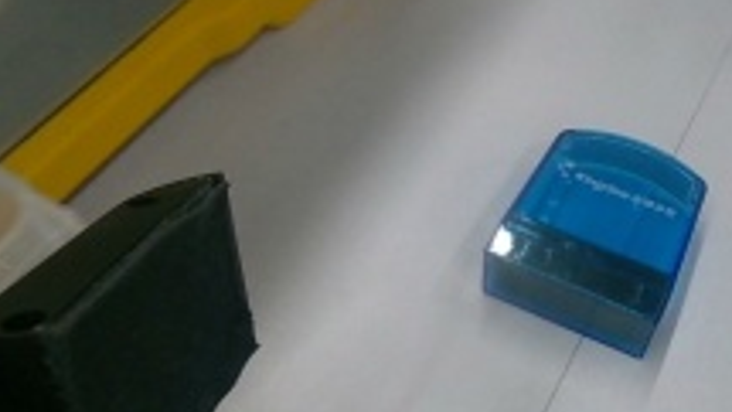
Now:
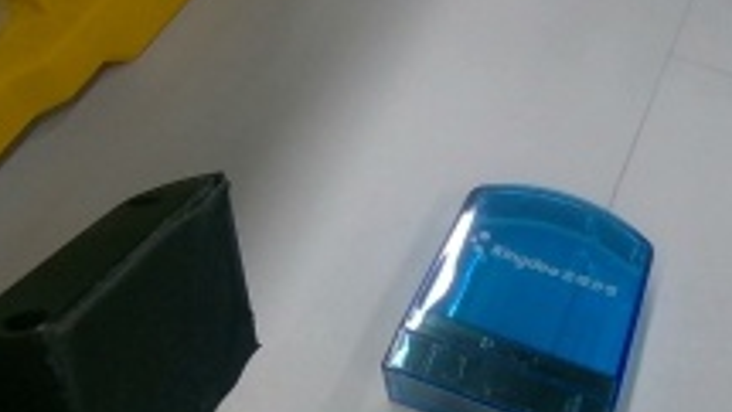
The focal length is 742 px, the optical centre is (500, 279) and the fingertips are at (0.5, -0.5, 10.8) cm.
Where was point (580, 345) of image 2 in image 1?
[645, 251]
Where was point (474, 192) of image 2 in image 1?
[562, 134]
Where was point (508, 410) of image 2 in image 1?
[584, 291]
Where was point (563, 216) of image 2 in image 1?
[633, 161]
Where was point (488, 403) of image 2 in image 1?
[568, 285]
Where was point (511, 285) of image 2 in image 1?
[590, 203]
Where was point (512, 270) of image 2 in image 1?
[591, 191]
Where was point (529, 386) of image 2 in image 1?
[602, 275]
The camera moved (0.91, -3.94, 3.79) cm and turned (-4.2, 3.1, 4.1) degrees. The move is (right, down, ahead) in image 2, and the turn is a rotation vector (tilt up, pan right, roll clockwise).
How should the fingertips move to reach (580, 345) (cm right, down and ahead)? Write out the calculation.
In image 1: (645, 251)
Lens distortion: small
Without the rotation = (645, 251) rotated by (4.2, -3.1, -4.1) degrees = (600, 188)
Disparity in y = 188 - 345 = -157 px
Pixels from centre = 188 - 279 = -91 px
Depth = (focal length * move down - pixels from centre * move ahead) / disparity = (742 * (-3.94) - (-91) * 3.79) / (-157) = (-2923.48 - (-344.89)) / (-157) = -2578.59 / (-157) = 16.4 cm
Right of the camera = (x - centre x) * depth / focal length = (580 - 500) * 16.4 / 742 = 1.8 cm
Down from the camera = (y - centre y) * depth / focal length = (345 - 279) * 16.4 / 742 = 1.5 cm
From the fingertips = (right, down, depth) - fingertips = (1.8, 1.5, 16.4) - (0.5, -0.5, 10.8) = (1.3, 2.0, 5.6) cm
Between the fingers? no
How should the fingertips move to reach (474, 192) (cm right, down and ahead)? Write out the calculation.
In image 1: (562, 134)
Lens distortion: small
Without the rotation = (562, 134) rotated by (4.2, -3.1, -4.1) degrees = (510, 74)
Disparity in y = 74 - 192 = -118 px
Pixels from centre = 74 - 279 = -205 px
Depth = (focal length * move down - pixels from centre * move ahead) / disparity = (742 * (-3.94) - (-205) * 3.79) / (-118) = (-2923.48 - (-776.95)) / (-118) = -2146.53 / (-118) = 18.2 cm
Right of the camera = (x - centre x) * depth / focal length = (474 - 500) * 18.2 / 742 = -0.6 cm
Down from the camera = (y - centre y) * depth / focal length = (192 - 279) * 18.2 / 742 = -2.1 cm
From the fingertips = (right, down, depth) - fingertips = (-0.6, -2.1, 18.2) - (0.5, -0.5, 10.8) = (-1.1, -1.6, 7.4) cm
Between the fingers? no
